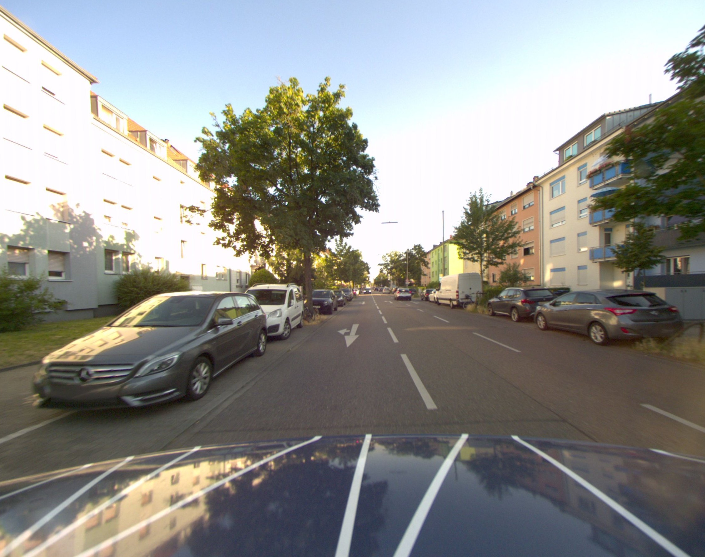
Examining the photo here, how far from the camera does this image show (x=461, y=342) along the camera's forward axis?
25.8 feet

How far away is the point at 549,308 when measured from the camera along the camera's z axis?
9.47 meters

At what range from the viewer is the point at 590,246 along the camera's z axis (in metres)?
22.5

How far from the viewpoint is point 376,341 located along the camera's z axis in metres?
8.48

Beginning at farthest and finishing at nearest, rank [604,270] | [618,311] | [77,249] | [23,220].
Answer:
[604,270] → [77,249] → [23,220] → [618,311]

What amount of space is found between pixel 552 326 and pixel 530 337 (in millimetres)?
1185

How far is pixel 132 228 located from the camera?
729 inches

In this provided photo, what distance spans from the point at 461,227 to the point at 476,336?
32.6 ft

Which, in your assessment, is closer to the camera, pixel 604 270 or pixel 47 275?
pixel 47 275

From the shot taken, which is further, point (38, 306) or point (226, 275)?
point (226, 275)

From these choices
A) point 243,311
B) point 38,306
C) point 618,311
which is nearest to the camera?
point 243,311

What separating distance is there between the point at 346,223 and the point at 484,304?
431 inches

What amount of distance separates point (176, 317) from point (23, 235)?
13198mm

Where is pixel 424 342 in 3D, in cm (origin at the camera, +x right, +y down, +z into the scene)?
(209, 183, 798)

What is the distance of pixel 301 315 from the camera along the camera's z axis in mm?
11964

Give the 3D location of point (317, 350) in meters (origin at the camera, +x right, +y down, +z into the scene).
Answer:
(-0.97, 2.02, 7.96)

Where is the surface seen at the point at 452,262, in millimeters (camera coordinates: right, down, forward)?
(22721, -3565, 63322)

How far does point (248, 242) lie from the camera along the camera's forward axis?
1206 cm

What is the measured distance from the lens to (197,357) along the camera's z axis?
166 inches

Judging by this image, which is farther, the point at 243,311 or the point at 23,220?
the point at 23,220

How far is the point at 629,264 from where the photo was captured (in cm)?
1416

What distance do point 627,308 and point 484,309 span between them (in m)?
9.98

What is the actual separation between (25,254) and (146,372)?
14.5 meters
